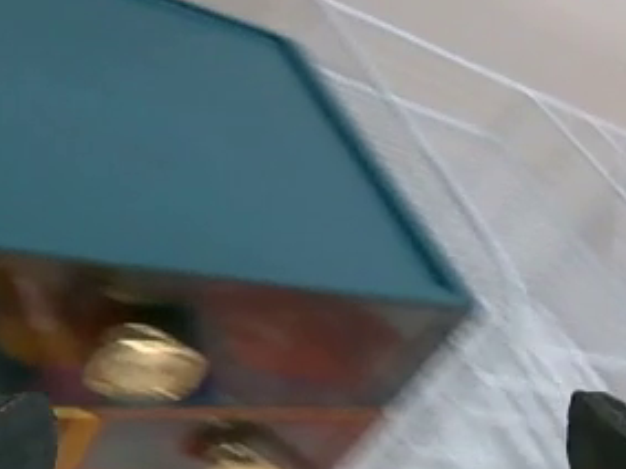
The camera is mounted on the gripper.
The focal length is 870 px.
Q1. What distance separates the spot at (x=487, y=87) from the camera (mm)?
A1. 712

Q2. What is the distance between the camera and the spot at (x=593, y=447) (mm)?
A2. 128

Q3. Range to the spot at (x=56, y=299) (mm)?
A3. 290

